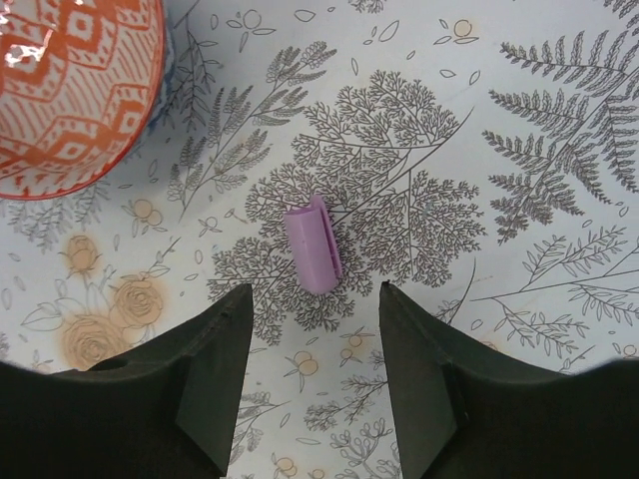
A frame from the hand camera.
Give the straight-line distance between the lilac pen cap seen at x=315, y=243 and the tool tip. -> 3.3 cm
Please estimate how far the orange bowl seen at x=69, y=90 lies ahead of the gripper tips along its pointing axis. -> 8.8 cm
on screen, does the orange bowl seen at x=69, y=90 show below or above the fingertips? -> Above
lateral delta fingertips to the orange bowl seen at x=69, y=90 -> Left 11.5 cm
